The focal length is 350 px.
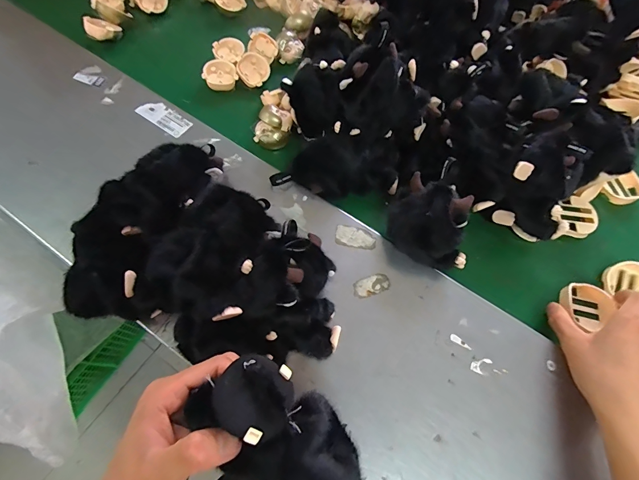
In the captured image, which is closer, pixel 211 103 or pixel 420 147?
pixel 420 147

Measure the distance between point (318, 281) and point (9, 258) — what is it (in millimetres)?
428

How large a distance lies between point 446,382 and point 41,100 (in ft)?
2.641

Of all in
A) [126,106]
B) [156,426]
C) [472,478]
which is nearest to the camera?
[156,426]

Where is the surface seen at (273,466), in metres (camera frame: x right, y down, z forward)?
(-0.028, 0.139, 0.213)

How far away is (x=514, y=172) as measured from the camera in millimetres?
394

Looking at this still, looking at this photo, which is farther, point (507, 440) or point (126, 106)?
point (126, 106)

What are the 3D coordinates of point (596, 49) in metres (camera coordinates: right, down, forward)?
(0.402, -0.276, 0.504)

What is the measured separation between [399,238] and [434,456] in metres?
0.216

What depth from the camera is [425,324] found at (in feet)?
1.243

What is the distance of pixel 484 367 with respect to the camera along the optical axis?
0.360 m

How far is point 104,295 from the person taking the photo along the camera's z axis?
0.334 m

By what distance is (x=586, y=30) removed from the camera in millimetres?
496

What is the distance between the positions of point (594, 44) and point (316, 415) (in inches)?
24.60

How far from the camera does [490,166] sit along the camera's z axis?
40.5 centimetres

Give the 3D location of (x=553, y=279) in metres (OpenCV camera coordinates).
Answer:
(0.291, 0.049, 0.432)

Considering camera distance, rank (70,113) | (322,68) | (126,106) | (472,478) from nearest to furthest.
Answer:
(472,478) → (322,68) → (126,106) → (70,113)

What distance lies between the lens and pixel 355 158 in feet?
1.383

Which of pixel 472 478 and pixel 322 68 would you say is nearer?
pixel 472 478

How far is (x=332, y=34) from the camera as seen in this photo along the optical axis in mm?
494

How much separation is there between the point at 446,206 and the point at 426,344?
0.149 m

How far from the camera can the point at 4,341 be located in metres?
0.438

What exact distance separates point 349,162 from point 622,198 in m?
0.387
